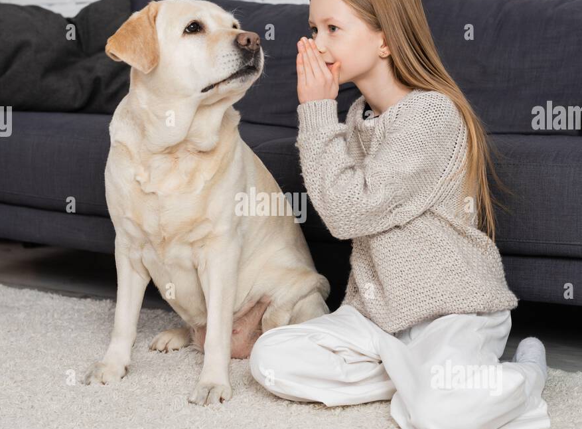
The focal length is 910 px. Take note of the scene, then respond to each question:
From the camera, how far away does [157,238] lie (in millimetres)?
1932

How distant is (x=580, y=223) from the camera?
2.05 m

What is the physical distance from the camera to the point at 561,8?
2.65 m

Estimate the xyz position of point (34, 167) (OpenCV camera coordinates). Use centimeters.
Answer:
(-76, -14, 269)

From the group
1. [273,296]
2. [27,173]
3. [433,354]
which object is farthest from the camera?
[27,173]

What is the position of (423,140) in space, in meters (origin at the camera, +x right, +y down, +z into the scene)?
(0.26, -0.14, 1.79)

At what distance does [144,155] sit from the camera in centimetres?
191

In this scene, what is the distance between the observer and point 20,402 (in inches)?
71.8

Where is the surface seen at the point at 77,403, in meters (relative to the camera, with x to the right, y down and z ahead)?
(-0.43, 0.38, 1.81)

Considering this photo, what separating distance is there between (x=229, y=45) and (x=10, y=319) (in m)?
1.11

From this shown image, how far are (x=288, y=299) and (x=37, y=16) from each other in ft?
5.62

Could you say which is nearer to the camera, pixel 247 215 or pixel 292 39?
pixel 247 215

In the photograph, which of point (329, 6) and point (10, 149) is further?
point (10, 149)

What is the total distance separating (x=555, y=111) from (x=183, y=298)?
3.89 feet

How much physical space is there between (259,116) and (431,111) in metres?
1.15

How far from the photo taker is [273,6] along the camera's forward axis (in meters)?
3.10

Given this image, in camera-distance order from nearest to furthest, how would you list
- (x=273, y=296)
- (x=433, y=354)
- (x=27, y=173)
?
(x=433, y=354) → (x=273, y=296) → (x=27, y=173)

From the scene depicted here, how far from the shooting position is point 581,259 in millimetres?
2101

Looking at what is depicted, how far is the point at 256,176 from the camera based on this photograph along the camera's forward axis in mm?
2074

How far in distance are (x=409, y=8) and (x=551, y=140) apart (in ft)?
1.93

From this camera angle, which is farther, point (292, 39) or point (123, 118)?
point (292, 39)

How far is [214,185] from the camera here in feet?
6.31

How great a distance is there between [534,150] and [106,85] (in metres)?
1.56
